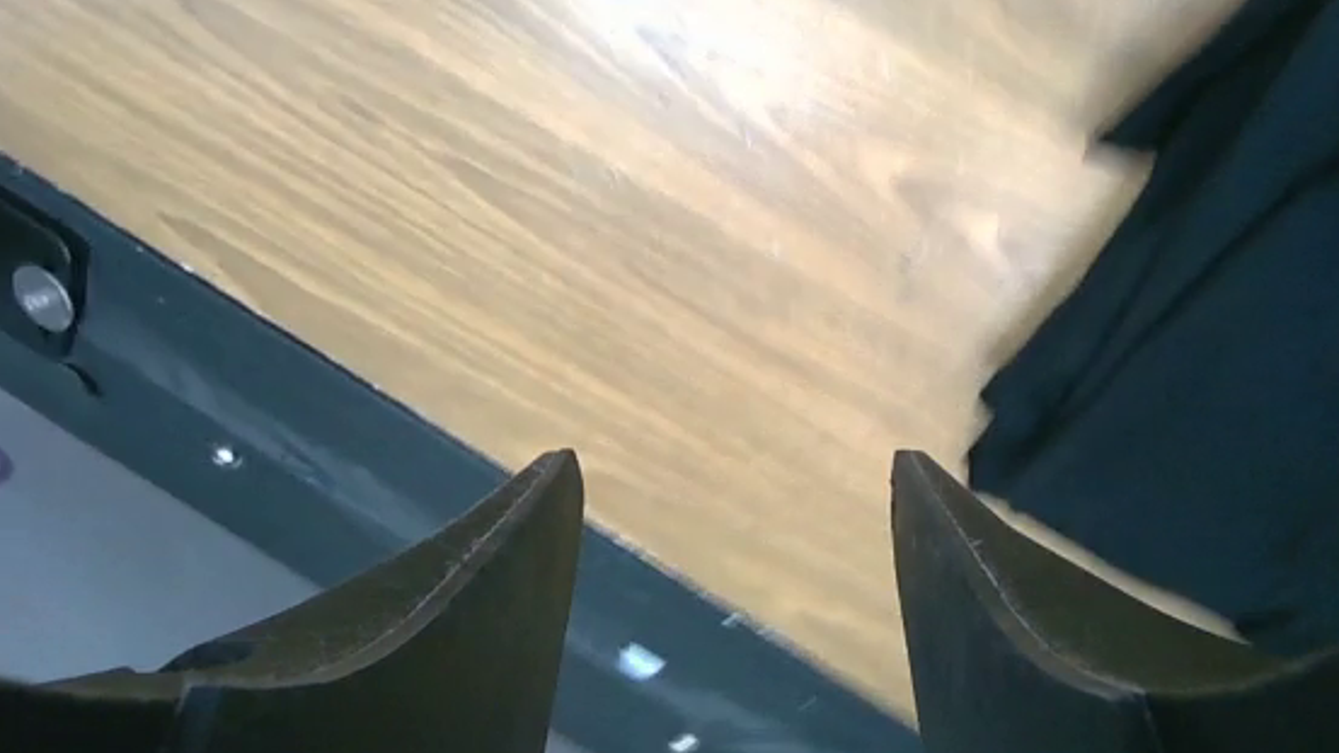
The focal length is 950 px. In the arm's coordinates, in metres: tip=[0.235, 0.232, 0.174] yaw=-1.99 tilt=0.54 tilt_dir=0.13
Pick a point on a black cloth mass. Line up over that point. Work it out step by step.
Black cloth mass: pixel (1274, 410)
Going straight down, the gripper lands at: (905, 208)
Error right in the image ≈ 0.106 m
Error up in the image ≈ -0.039 m
Image right, in the arm's axes = (cos(yaw), sin(yaw)) = (cos(-1.99), sin(-1.99)) = (-0.407, -0.913)
Image up, in the arm's axes = (-sin(yaw), cos(yaw)) = (0.913, -0.407)
Move = error right × image right + error up × image up = 0.106 × (-0.407, -0.913) + (-0.039) × (0.913, -0.407) = (-0.079, -0.081) m
Goal = tip + move = (0.235, 0.232) + (-0.079, -0.081) = (0.156, 0.151) m
Distance to move = √((-0.079)² + (-0.081)²) = 0.113 m
Lined up before the move (within 0.02 m)? 0.113 ≥ 0.02, so no
